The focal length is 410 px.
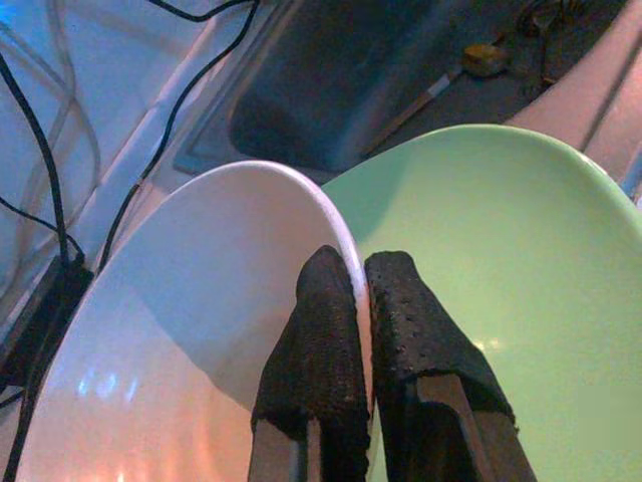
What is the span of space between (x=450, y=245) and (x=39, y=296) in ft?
1.41

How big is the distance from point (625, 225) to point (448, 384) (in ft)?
0.26

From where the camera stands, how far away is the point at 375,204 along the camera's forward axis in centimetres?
19.2

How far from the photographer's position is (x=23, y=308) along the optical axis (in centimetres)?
43.1

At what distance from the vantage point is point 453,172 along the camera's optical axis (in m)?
0.17

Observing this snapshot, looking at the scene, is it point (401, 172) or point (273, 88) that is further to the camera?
point (273, 88)

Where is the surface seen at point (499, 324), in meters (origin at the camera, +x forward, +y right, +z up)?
(0.135, 0.057, -0.027)

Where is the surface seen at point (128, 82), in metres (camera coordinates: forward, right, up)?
(0.462, -0.227, 0.184)

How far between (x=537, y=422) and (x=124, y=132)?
1.627ft

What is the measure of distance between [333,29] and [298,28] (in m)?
0.05

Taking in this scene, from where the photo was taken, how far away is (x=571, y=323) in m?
0.12

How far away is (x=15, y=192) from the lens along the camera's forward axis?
0.41 m

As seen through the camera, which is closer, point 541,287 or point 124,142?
point 541,287

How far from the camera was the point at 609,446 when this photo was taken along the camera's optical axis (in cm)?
10.1

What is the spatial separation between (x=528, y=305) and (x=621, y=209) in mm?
39

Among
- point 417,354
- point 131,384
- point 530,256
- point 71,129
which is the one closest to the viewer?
point 417,354

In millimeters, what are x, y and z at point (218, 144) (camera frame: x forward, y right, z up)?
(406, -109, 100)

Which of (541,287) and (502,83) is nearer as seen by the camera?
(541,287)

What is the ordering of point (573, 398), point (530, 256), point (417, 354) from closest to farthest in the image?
point (417, 354), point (573, 398), point (530, 256)

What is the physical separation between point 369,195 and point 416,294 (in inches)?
4.88

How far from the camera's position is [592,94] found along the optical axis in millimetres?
164

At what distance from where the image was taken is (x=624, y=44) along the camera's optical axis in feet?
0.54

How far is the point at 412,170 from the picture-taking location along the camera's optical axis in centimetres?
18.2
